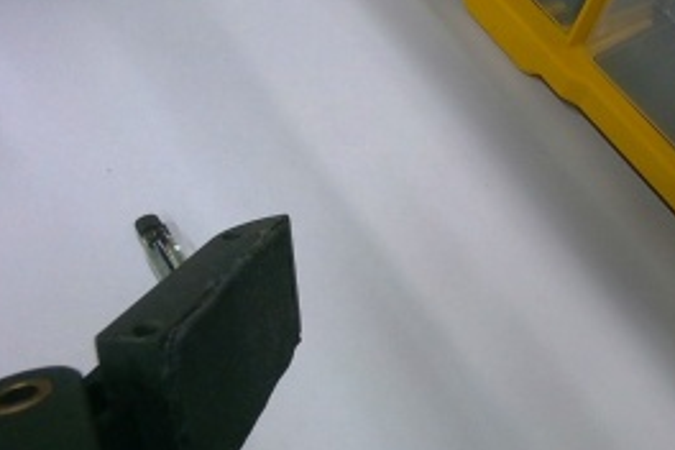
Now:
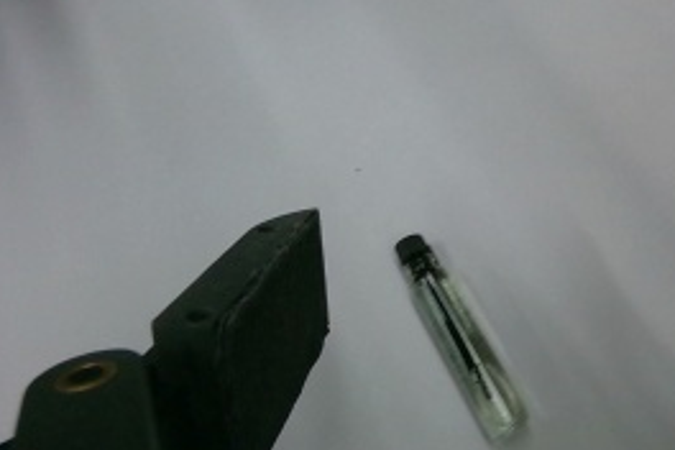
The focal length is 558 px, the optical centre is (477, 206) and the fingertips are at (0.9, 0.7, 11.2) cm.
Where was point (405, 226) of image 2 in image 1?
[144, 209]
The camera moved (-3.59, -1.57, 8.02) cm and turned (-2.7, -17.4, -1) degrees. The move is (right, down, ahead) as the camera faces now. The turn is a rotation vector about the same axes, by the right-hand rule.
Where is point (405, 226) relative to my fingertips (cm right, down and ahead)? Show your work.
In image 1: (144, 209)
Lens distortion: small
Corrected for the turn = (144, 209) rotated by (2.7, 17.4, 1) degrees = (344, 180)
Disparity in x = 344 - 405 = -61 px
Pixels from centre = 344 - 477 = -133 px
Depth = (focal length × move right - pixels from centre × move ahead) / disparity = (558 × (-3.59) - (-133) × 8.02) / (-61) = (-2003.22 - (-1066.66)) / (-61) = -936.56 / (-61) = 15.4 cm
Right of the camera = (x - centre x) × depth / focal length = (405 - 477) × 15.4 / 558 = -2.0 cm
Down from the camera = (y - centre y) × depth / focal length = (226 - 206) × 15.4 / 558 = 0.6 cm
Offset = (right, down, depth) - fingertips = (-2.0, 0.6, 15.4) - (0.9, 0.7, 11.2) = (-2.9, -0.1, 4.2) cm
Would the fingertips close on that exact spot? no
